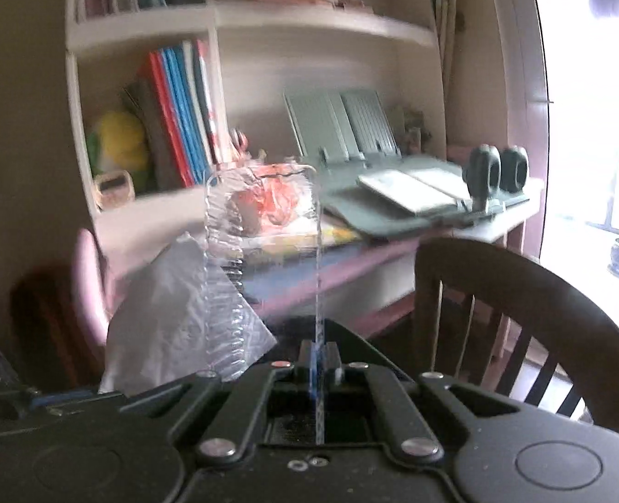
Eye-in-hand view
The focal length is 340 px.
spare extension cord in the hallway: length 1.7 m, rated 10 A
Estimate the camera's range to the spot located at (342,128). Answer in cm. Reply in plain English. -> It's 88.1 centimetres away.
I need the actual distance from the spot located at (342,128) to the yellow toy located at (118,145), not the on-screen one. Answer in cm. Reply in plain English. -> About 56.8 centimetres apart.
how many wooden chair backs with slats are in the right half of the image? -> Just one
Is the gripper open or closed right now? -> It looks nearly closed, with the jaws around a clear plastic piece.
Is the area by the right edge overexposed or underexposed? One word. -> Overexposed
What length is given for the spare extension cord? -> 1.7 m
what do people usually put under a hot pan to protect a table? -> A trivet or heat mat
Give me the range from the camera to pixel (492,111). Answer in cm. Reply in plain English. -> Maybe 97.9 centimetres.
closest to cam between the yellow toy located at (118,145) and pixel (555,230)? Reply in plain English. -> The yellow toy located at (118,145), it seems.
